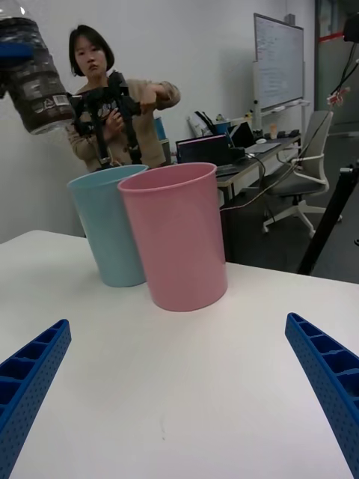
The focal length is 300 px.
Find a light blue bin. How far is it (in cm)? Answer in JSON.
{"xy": [102, 213], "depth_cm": 52.7}
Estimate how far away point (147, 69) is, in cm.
207.4
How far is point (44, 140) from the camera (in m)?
1.570
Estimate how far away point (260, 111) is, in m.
3.163
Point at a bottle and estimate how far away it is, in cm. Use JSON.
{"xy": [37, 92], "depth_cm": 40.2}
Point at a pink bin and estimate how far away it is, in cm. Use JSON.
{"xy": [176, 225], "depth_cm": 43.1}
